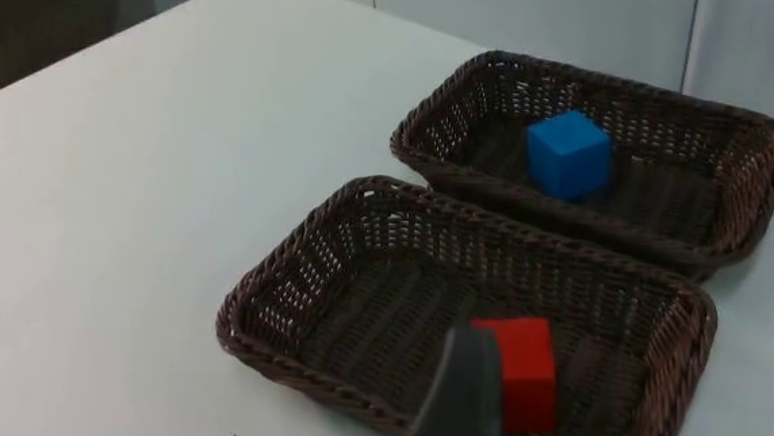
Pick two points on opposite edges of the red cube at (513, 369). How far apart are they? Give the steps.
Actual span ≈ 6.9 cm
Edges: (512, 320), (515, 432)
Span in the image = √((515 - 512)² + (432 - 320)²) = 112 px
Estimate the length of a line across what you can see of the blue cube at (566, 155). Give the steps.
Actual span ≈ 6.7 cm
Edges: (528, 155), (610, 155)
Span in the image = 610 - 528 = 82 px
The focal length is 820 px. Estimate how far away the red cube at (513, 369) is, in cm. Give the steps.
Distance from the camera = focal length · actual span / span in the image = 820 · 6.9 / 112 = 50.5 cm
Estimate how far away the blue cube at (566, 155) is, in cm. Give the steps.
Distance from the camera = focal length · actual span / span in the image = 820 · 6.7 / 82 = 67.0 cm
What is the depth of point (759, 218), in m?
0.585
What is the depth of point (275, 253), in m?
0.587
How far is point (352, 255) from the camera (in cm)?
63.7
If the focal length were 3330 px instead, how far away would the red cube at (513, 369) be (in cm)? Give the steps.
Distance from the camera = focal length · actual span / span in the image = 3330 · 6.9 / 112 = 205.2 cm
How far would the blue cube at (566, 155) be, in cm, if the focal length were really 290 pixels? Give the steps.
Distance from the camera = focal length · actual span / span in the image = 290 · 6.7 / 82 = 23.7 cm
